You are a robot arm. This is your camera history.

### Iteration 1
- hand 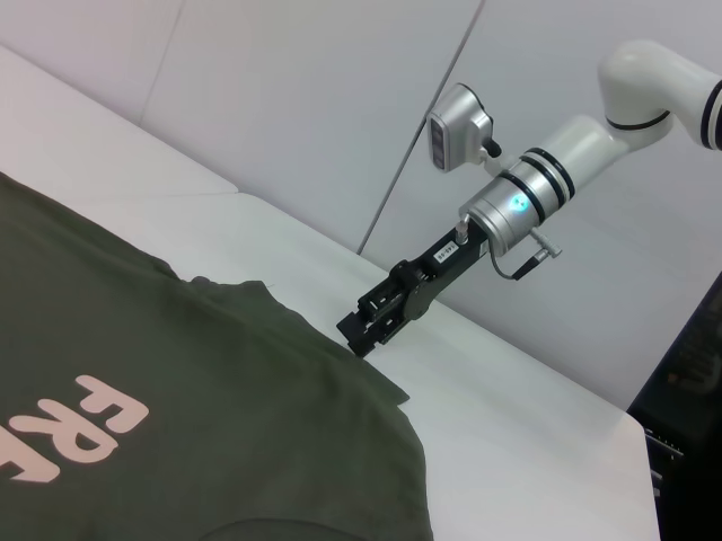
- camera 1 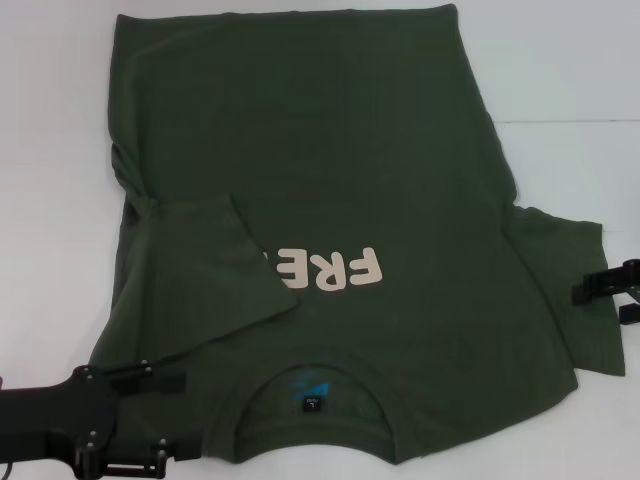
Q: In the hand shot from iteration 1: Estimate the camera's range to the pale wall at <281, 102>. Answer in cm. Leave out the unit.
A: 92.1

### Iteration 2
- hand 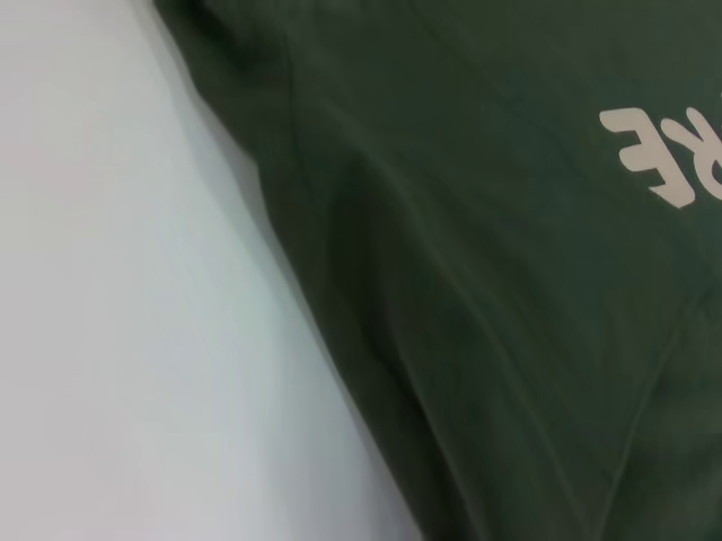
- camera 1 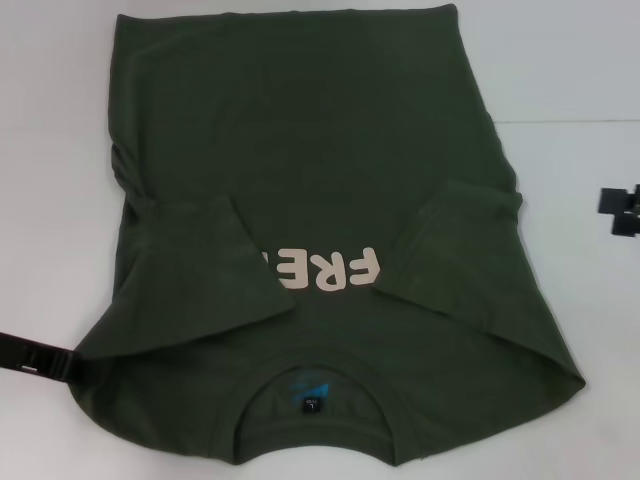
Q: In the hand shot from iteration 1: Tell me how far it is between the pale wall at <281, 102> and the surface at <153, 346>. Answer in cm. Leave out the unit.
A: 53.5
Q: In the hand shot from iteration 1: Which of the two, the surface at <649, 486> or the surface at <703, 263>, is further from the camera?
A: surface at <703, 263>
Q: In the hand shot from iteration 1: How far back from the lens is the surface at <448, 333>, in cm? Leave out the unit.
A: 78.7
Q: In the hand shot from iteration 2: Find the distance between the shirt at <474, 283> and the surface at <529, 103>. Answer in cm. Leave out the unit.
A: 10.5
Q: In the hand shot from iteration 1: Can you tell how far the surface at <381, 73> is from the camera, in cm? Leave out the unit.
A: 87.0
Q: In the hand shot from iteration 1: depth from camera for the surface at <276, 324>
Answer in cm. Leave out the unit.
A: 57.7
